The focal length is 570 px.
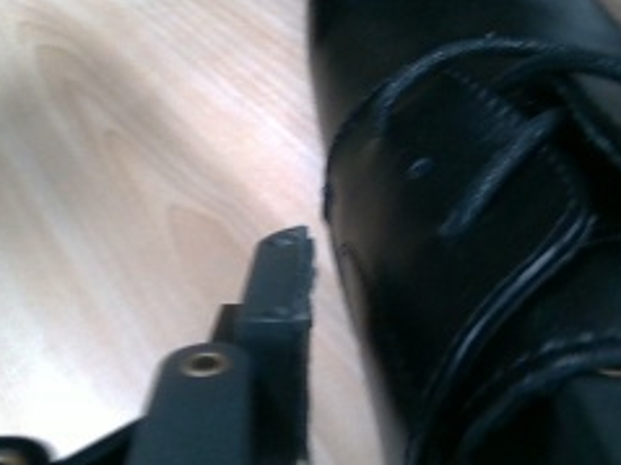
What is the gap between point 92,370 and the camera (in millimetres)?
211

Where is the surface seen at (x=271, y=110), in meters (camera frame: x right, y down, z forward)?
(-0.015, -0.049, 0.228)

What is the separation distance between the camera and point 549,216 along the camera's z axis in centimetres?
7.5

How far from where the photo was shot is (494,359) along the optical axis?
2.82 inches

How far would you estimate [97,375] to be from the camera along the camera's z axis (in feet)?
0.687

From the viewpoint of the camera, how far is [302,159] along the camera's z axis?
212mm

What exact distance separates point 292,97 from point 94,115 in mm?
101

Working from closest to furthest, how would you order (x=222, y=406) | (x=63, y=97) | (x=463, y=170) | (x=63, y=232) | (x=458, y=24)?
(x=222, y=406)
(x=463, y=170)
(x=458, y=24)
(x=63, y=232)
(x=63, y=97)

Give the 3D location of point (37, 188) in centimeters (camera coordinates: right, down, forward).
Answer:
(-12.5, -2.0, 26.2)

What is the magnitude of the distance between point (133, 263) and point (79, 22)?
0.502ft

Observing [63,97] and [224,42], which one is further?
[63,97]

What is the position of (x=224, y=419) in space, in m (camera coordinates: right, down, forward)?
(-0.009, 0.020, 0.061)

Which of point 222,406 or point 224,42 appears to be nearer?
point 222,406

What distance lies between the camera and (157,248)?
0.222 metres

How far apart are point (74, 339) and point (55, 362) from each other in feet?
0.037

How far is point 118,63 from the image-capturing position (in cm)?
27.5

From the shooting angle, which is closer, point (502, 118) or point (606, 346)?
point (606, 346)

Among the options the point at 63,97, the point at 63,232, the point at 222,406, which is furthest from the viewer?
the point at 63,97

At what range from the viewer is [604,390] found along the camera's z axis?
0.062 meters

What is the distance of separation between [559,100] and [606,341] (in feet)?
0.128

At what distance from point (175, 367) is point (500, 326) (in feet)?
0.137

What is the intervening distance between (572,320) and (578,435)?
0.014m

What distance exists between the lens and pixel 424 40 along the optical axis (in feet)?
0.384
